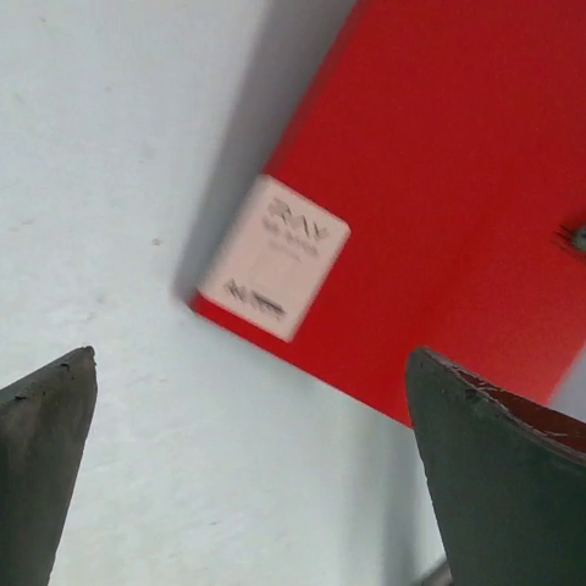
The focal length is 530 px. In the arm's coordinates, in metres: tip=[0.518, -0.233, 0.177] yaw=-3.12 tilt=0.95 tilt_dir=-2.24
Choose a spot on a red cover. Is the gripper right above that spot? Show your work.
Red cover: at (490, 182)
Spot straight below the gripper: (43, 287)
Gap right in the picture ≈ 0.235 m
Gap up in the picture ≈ 0.052 m
Picture right, in the arm's axes = (cos(yaw), sin(yaw)) = (cos(-3.12), sin(-3.12)) = (-1.000, -0.022)
Picture up, in the arm's axes = (-sin(yaw), cos(yaw)) = (0.022, -1.000)
Move = gap right * picture right + gap up * picture up = 0.235 * (-1.000, -0.022) + 0.052 * (0.022, -1.000) = (-0.234, -0.057) m
Target = tip + move = (0.518, -0.233) + (-0.234, -0.057) = (0.284, -0.290) m
Length of the move = sqrt((-0.234)^2 + (-0.057)^2) = 0.241 m
Lined up (within 0.02 m)? 0.241 >= 0.02, so no
